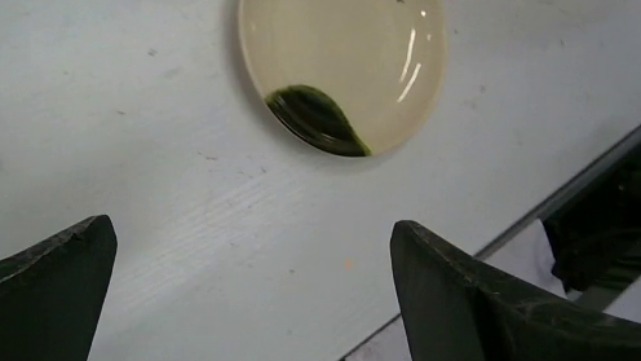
Please check if the fingers are aligned to the cream plate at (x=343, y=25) within 5 centimeters.
(A) Yes
(B) No
(B) No
Is the gripper going to be short of the cream plate even after moving 10 centimeters in the direction it points?
(A) Yes
(B) No
(A) Yes
